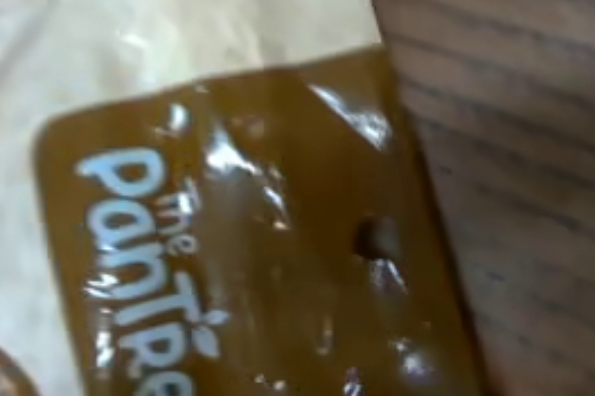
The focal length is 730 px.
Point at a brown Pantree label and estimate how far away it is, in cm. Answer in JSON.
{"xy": [258, 275], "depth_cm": 13.0}
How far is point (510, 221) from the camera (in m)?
0.133
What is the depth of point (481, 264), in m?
0.134
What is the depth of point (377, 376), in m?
0.130
